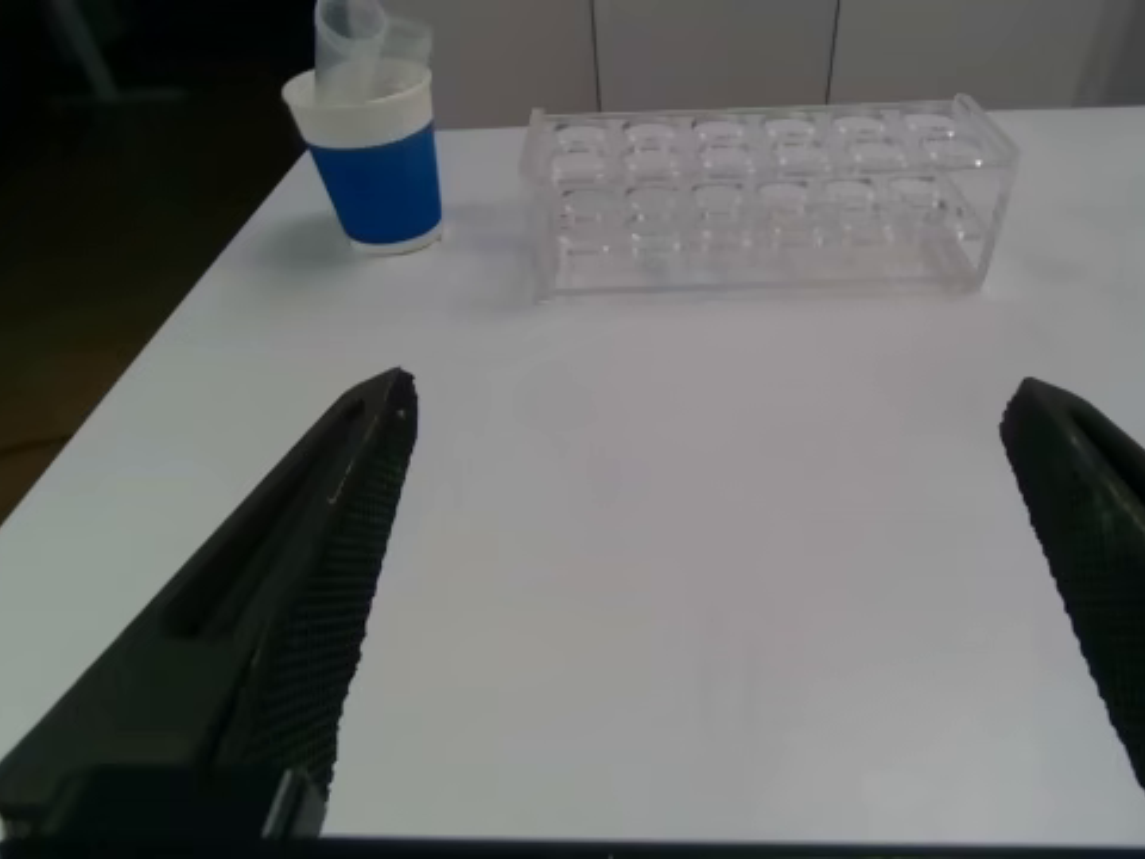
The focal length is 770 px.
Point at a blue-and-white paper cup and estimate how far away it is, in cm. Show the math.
Position in the image: (368, 139)
Edge pixels: (316, 165), (435, 155)
Size in the image = √((435 - 316)² + (165 - 155)²) = 119 px
Actual size ≈ 6.4 cm
Depth = focal length × actual size / size in the image = 770 × 6.4 / 119 = 41.4 cm
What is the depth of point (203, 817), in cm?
6.0
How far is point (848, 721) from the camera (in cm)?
23.5
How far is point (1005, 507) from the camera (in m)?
0.293
